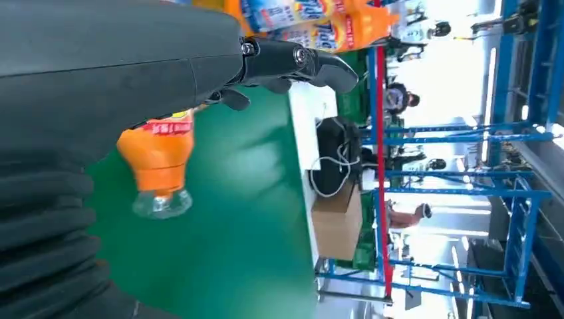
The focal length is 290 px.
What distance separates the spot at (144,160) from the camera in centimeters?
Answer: 30.0 cm from the camera.
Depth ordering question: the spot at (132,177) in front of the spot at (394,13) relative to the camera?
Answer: Yes.
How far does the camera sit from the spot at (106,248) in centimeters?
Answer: Depth: 31.1 cm.
